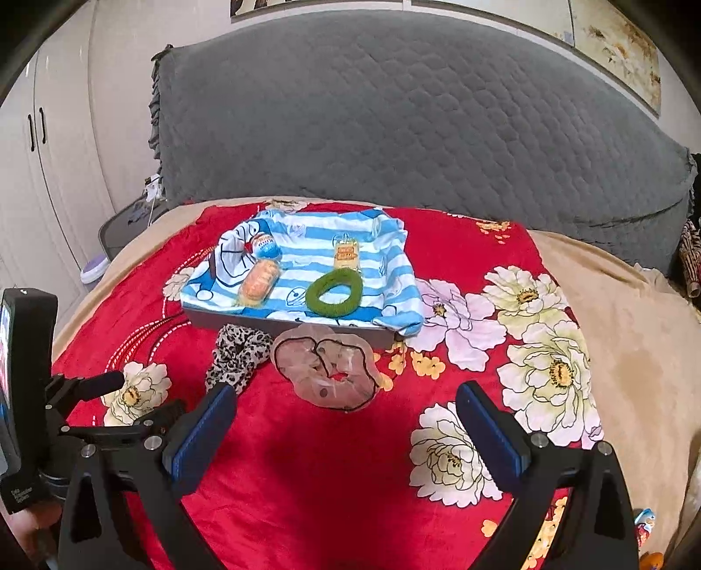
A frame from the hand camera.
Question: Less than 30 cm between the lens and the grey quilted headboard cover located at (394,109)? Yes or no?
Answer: No

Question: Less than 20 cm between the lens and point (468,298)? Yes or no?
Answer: No

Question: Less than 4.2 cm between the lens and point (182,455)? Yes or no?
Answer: No

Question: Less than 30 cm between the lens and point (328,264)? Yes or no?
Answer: No

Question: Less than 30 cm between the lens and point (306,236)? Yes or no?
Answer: No

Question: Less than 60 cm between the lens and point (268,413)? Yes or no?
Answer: Yes

